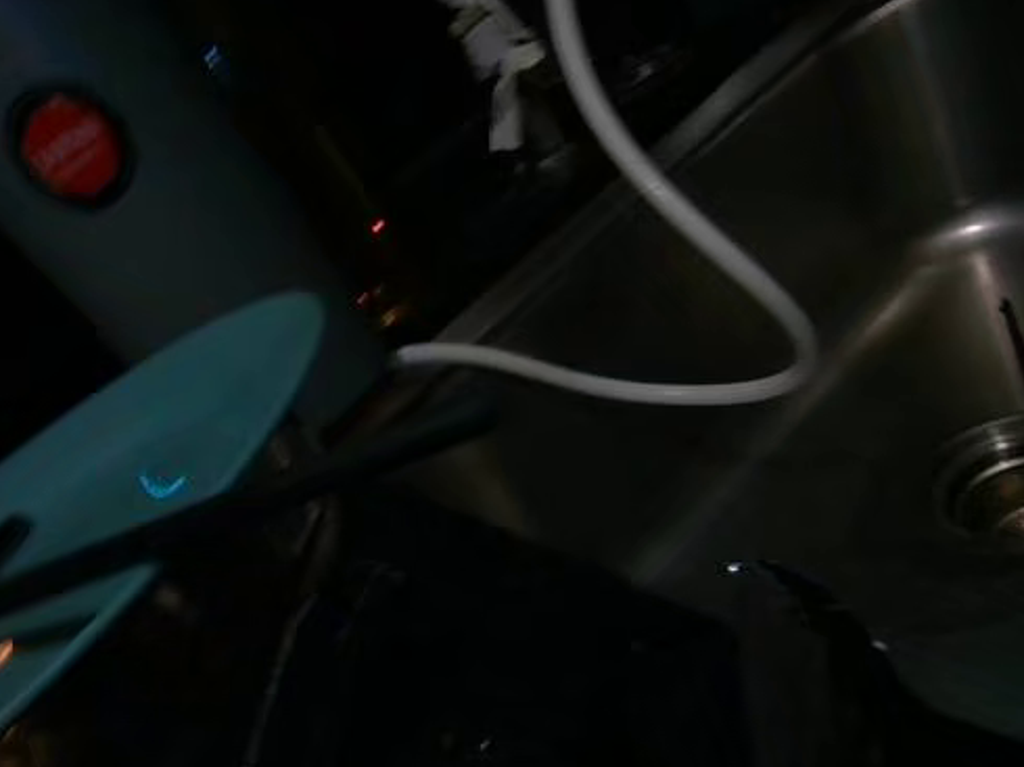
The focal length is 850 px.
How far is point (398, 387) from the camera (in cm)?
45.9
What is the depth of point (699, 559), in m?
0.521
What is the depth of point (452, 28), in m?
0.511
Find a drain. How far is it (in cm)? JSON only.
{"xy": [1006, 494], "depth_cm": 46.0}
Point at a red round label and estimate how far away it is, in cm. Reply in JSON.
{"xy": [72, 149], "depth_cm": 33.5}
